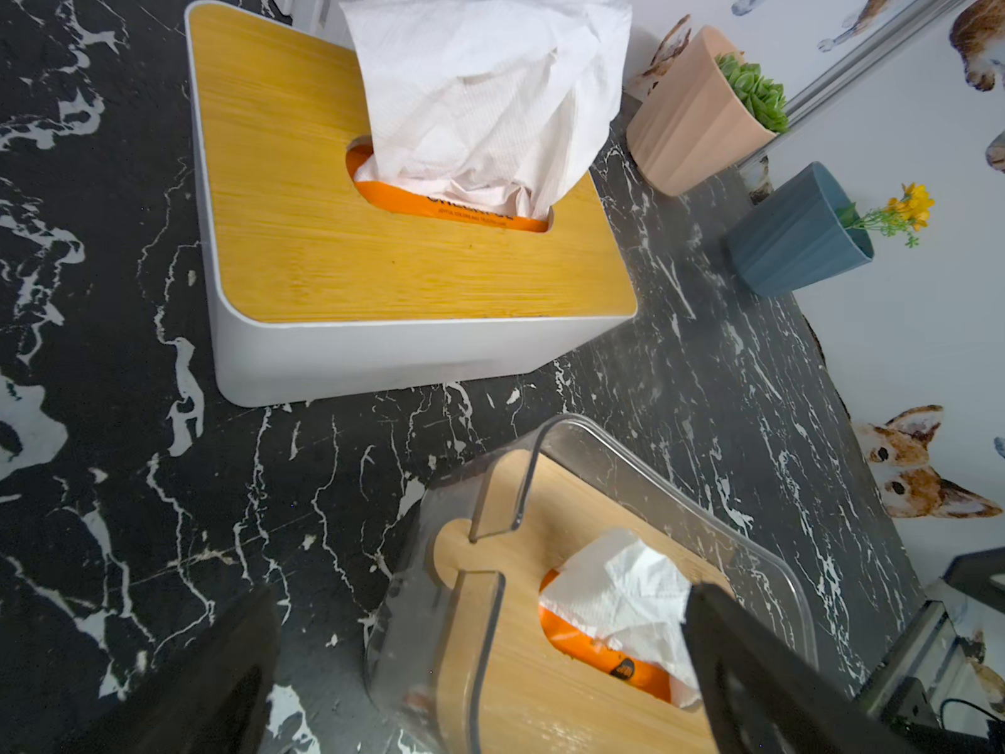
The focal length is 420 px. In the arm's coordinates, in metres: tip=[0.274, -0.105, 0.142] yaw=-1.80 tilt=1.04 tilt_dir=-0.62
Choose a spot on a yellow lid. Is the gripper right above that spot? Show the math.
Yellow lid: pixel (320, 257)
Going straight down, the gripper lands at: (333, 597)
Offset right in the picture ≈ -0.045 m
Offset up in the picture ≈ 0.099 m
Picture right, in the arm's axes = (cos(yaw), sin(yaw)) = (cos(-1.80), sin(-1.80)) = (-0.227, -0.974)
Picture up, in the arm's axes = (-sin(yaw), cos(yaw)) = (0.974, -0.227)
Move = offset right × picture right + offset up × picture up = -0.045 × (-0.227, -0.974) + 0.099 × (0.974, -0.227) = (0.107, 0.021) m
New position = tip + move = (0.274, -0.105) + (0.107, 0.021) = (0.381, -0.084) m
Length of the move = √(0.107² + 0.021²) = 0.109 m
Lined up (within 0.02 m)? 0.109 ≥ 0.02, so no
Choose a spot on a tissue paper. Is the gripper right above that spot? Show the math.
Tissue paper: pixel (492, 80)
Going straight down, the gripper lands at: (333, 597)
Offset right in the picture ≈ -0.003 m
Offset up in the picture ≈ 0.166 m
Picture right, in the arm's axes = (cos(yaw), sin(yaw)) = (cos(-1.80), sin(-1.80)) = (-0.227, -0.974)
Picture up, in the arm's axes = (-sin(yaw), cos(yaw)) = (0.974, -0.227)
Move = offset right × picture right + offset up × picture up = -0.003 × (-0.227, -0.974) + 0.166 × (0.974, -0.227) = (0.162, -0.035) m
New position = tip + move = (0.274, -0.105) + (0.162, -0.035) = (0.436, -0.140) m
Length of the move = √(0.162² + (-0.035)²) = 0.166 m
Lined up (within 0.02 m)? 0.166 ≥ 0.02, so no
